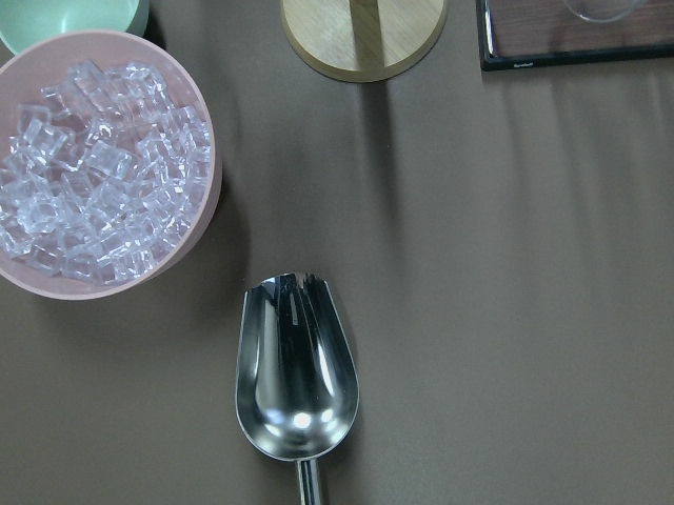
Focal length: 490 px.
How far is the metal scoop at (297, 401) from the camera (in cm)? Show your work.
Physical size ~ 15.8 cm
Edge pixels: (297, 274), (297, 473)
Size in the image = 473 - 274 = 199 px
Depth = focal length * physical size / size in the image = 490 * 15.8 / 199 = 38.9 cm
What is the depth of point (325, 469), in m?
0.408
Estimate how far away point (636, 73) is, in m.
0.413
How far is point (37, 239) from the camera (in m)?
0.372
